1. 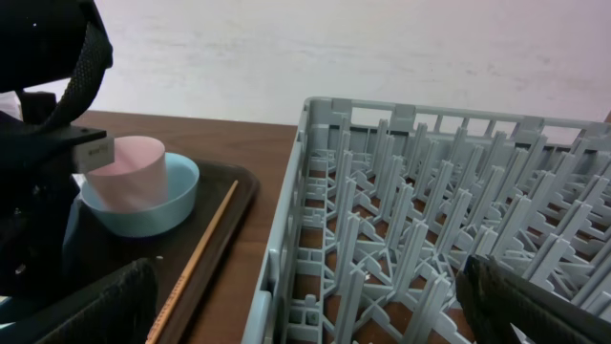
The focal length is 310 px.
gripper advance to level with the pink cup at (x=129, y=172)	177 millimeters.
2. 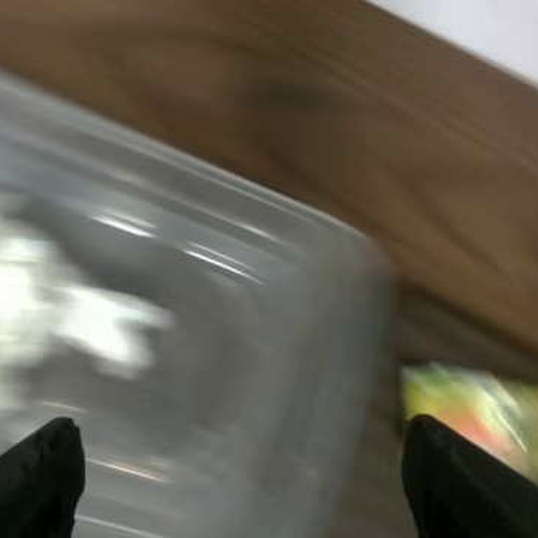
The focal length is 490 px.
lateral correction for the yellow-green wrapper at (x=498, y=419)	Right.
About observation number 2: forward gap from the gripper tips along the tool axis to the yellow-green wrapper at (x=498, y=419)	143 millimeters.
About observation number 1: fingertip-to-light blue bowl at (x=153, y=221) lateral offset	Left: 152 millimeters.
